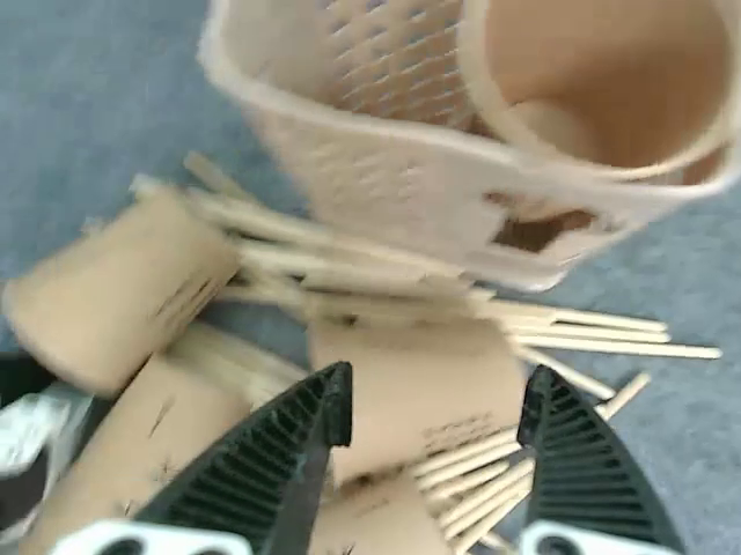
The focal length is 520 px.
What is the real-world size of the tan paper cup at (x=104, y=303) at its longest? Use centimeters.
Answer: 8.7 centimeters
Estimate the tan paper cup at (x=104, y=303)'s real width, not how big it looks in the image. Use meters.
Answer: 0.060 meters
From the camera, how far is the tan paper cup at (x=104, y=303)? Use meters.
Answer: 0.225 meters
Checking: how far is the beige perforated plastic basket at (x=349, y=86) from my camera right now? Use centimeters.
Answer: 24.9 centimeters
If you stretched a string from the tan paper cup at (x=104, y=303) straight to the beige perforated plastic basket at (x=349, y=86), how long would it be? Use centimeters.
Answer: 14.7 centimeters
